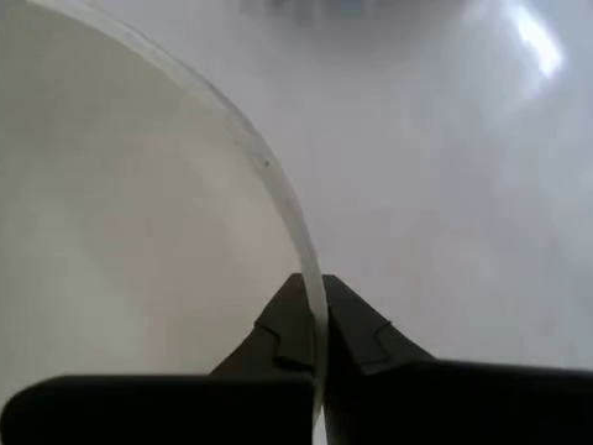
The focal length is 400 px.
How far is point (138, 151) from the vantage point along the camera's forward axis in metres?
0.113

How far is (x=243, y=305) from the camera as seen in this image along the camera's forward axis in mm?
122

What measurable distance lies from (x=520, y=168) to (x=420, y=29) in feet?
0.289

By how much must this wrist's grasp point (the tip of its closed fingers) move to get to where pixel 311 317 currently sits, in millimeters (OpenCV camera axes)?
(1, -1, -31)

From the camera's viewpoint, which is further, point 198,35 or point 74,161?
point 198,35

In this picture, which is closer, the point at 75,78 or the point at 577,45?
the point at 75,78

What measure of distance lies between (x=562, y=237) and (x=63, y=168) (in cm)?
21.8

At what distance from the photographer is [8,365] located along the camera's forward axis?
13.1cm

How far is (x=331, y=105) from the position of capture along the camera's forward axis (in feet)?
0.773

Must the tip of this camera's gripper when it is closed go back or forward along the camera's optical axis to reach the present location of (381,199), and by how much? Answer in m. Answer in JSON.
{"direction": "forward", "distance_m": 0.121}

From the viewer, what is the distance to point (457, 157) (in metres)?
0.214

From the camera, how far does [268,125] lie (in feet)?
0.826

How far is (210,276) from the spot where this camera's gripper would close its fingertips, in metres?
0.032

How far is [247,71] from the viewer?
254mm

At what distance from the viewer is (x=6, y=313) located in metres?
0.130

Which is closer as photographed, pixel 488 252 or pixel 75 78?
pixel 75 78

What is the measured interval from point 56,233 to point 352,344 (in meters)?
0.109

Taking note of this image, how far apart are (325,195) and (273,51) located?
9.5 centimetres

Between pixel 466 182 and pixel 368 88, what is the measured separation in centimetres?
7.3

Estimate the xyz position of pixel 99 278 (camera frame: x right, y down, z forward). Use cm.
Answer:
(-6.7, 1.9, 13.0)

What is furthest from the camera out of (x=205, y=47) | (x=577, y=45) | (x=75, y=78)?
(x=205, y=47)

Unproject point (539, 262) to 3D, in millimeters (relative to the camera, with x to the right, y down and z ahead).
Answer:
(120, 20, 205)

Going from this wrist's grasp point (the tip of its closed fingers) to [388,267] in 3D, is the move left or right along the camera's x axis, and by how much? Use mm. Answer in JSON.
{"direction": "right", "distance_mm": 50}

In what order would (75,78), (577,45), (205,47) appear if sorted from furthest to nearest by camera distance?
(205,47) > (577,45) > (75,78)

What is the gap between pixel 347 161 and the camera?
23.5 cm

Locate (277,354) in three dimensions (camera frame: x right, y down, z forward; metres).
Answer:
(-0.003, 0.021, 0.062)

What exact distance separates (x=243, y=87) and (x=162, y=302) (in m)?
0.172
